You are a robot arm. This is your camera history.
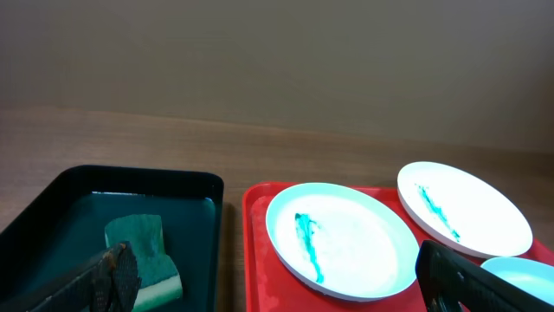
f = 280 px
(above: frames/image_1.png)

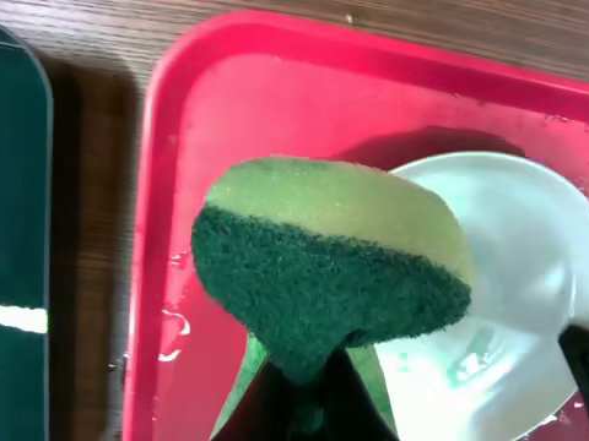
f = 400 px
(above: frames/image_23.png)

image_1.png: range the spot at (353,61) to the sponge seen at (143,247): 20.2 inches
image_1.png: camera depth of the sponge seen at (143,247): 10.3 inches
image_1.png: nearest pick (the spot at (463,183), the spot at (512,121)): the spot at (463,183)
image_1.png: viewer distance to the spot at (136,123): 21.5 inches
